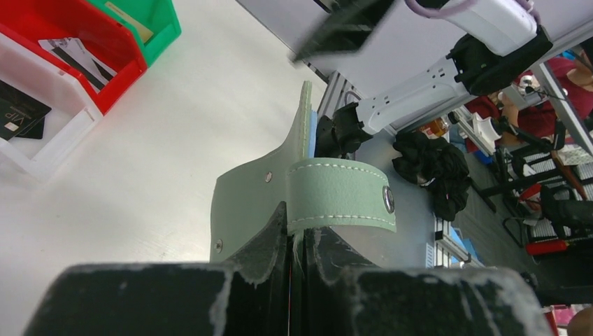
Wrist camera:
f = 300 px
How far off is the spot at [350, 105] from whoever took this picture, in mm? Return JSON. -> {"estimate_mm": 634}
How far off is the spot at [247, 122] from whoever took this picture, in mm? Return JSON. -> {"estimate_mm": 627}
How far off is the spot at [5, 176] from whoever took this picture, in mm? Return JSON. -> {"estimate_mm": 365}
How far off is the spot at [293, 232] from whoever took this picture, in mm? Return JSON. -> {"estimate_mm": 102}
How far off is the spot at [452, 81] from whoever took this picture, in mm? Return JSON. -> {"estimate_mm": 504}
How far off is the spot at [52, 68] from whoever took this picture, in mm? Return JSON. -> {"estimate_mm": 370}
